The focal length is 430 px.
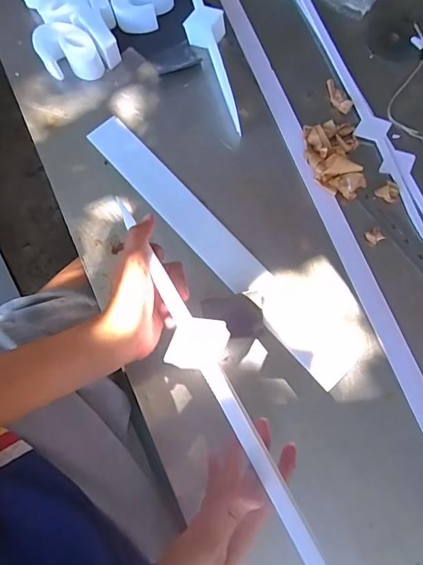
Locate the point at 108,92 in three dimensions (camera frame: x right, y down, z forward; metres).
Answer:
(-0.150, -0.278, 0.615)

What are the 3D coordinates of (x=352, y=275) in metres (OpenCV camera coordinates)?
(0.175, -0.009, 0.526)

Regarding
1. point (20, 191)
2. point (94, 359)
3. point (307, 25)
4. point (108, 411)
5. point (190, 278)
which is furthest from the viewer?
point (20, 191)

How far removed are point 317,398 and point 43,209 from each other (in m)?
1.149

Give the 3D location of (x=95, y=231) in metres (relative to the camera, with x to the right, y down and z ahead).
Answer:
(-0.150, -0.067, 0.562)

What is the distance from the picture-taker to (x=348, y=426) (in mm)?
502

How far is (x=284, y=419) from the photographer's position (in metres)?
0.503

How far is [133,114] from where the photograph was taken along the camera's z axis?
0.592m

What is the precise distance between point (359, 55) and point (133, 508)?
0.657 metres

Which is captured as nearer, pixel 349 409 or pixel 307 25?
pixel 349 409

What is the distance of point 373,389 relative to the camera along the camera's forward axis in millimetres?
499

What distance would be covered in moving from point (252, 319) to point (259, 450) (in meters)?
0.197

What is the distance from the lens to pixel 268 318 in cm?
51.3

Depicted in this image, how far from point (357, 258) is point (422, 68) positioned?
0.316m

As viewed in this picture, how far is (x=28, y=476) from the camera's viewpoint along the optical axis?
1.404 ft

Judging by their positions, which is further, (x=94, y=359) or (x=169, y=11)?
(x=169, y=11)

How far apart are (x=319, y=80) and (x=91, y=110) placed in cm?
33.1

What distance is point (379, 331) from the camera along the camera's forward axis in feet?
1.701

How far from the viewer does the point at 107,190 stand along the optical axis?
1.887 feet

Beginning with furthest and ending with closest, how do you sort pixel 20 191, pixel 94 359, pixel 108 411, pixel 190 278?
1. pixel 20 191
2. pixel 190 278
3. pixel 108 411
4. pixel 94 359

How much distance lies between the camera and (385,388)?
0.498 meters

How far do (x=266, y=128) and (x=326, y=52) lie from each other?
0.165 metres

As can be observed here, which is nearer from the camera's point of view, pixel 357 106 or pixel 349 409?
pixel 349 409
